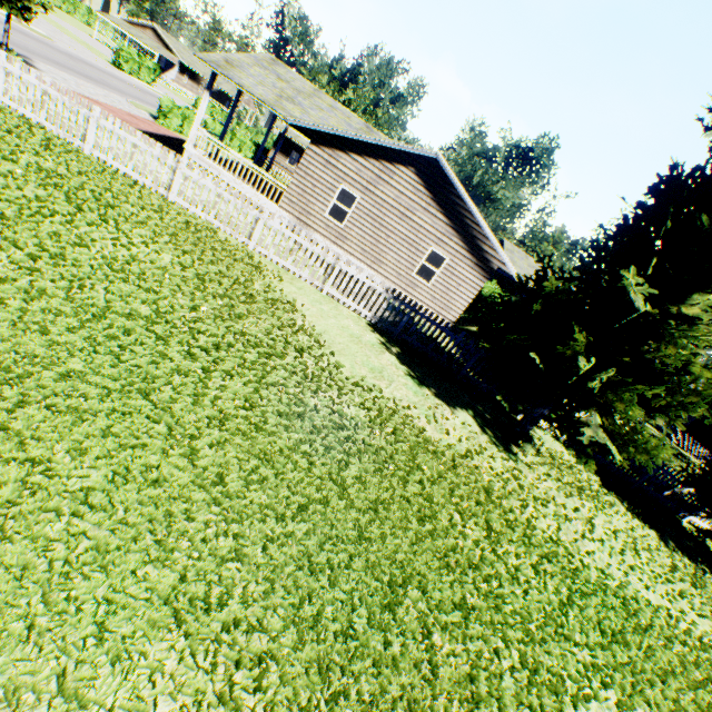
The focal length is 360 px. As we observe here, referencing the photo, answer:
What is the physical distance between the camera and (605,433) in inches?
311

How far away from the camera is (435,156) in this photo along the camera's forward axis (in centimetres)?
1489

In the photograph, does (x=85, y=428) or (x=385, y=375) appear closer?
(x=85, y=428)

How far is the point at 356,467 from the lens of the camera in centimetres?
480

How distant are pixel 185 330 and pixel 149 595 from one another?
3466 millimetres

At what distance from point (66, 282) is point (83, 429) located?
2.57m

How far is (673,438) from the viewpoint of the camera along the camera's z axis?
1380 inches

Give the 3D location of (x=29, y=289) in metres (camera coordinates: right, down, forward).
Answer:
(-3.85, -0.78, 4.20)

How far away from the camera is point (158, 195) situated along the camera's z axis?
980 centimetres

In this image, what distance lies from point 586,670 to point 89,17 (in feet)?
351

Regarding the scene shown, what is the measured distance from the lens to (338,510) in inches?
161

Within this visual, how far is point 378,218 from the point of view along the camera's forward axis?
16.5 meters

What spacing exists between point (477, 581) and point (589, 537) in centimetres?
424

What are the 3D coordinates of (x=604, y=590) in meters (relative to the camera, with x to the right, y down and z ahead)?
(4.13, 3.89, 5.91)

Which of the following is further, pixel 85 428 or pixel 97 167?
pixel 97 167

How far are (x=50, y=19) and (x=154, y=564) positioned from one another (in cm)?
6757

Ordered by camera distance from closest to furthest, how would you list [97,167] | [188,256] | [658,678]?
[658,678]
[188,256]
[97,167]

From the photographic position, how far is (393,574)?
3.76m

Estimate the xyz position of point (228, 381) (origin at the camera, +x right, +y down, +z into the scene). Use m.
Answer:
(-1.75, 0.34, 4.90)

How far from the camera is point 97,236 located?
6129mm

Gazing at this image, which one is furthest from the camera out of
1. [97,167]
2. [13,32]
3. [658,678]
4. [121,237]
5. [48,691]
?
[13,32]

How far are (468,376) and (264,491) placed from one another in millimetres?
8639

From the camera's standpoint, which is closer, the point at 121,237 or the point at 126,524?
the point at 126,524
